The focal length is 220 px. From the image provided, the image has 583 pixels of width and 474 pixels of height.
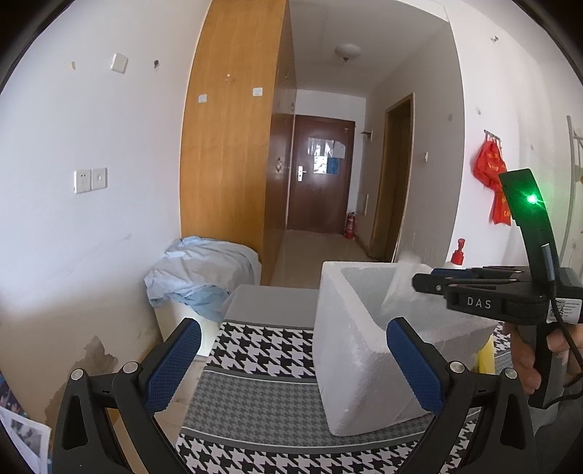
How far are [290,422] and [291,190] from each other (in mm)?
3756

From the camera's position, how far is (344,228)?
3.867 meters

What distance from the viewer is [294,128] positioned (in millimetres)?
3374

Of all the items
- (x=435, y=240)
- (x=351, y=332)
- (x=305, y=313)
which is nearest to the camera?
(x=351, y=332)

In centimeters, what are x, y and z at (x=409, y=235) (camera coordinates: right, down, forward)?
(109.2, -17.4, 190.1)

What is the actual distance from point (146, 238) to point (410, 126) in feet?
7.813

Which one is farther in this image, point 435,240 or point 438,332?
point 435,240

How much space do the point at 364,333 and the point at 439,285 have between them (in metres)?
0.084

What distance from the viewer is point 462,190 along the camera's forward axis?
114.3cm

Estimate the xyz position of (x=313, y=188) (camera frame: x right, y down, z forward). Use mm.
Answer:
(355, -1117, 3731)

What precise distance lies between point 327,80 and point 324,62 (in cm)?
64.8

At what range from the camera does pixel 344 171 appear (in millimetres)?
3609

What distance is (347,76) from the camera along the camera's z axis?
7.790 feet

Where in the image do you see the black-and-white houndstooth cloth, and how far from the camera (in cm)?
(262, 342), 36.8 cm

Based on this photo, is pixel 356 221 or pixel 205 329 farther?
pixel 356 221

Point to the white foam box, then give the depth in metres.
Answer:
[349, 350], 0.182 metres

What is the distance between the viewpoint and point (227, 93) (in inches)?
43.10

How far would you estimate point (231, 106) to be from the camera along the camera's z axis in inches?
44.46

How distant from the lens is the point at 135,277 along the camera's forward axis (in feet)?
3.084
